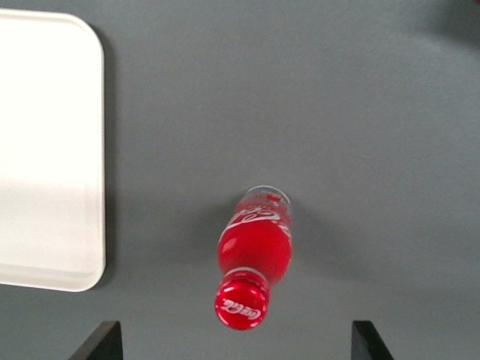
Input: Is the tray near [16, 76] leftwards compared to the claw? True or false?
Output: true
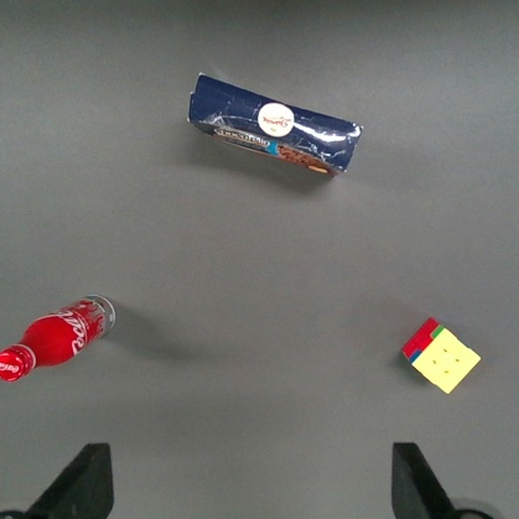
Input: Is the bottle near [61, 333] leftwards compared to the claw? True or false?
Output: true
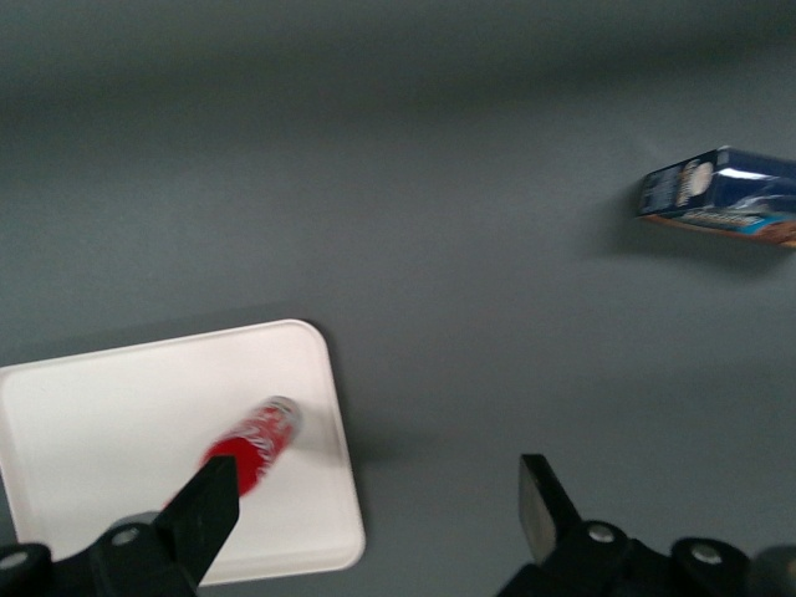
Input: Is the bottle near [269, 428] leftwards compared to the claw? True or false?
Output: true
